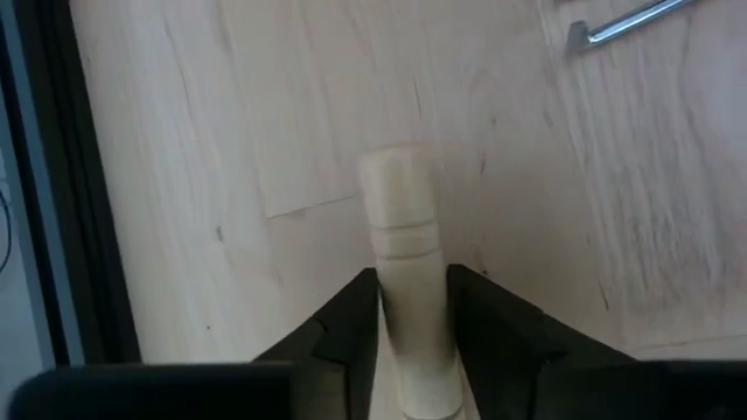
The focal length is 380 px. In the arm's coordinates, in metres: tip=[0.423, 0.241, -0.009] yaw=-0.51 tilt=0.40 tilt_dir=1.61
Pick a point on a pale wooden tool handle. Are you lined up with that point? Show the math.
Pale wooden tool handle: at (395, 167)
Going straight down, the gripper lands at: (411, 279)
Error right in the picture: about 0.000 m
Error up in the picture: about 0.030 m
Picture right, in the arm's axes = (cos(yaw), sin(yaw)) = (cos(-0.51), sin(-0.51)) = (0.873, -0.488)
Picture up, in the arm's axes = (-sin(yaw), cos(yaw)) = (0.488, 0.873)
Move = error right * picture right + error up * picture up = 0.000 * (0.873, -0.488) + 0.030 * (0.488, 0.873) = (0.015, 0.026) m
New position = tip + move = (0.423, 0.241) + (0.015, 0.026) = (0.438, 0.267) m
Distance to move = sqrt(0.015^2 + 0.026^2) = 0.030 m
Lined up (within 0.02 m)? 0.030 >= 0.02, so no
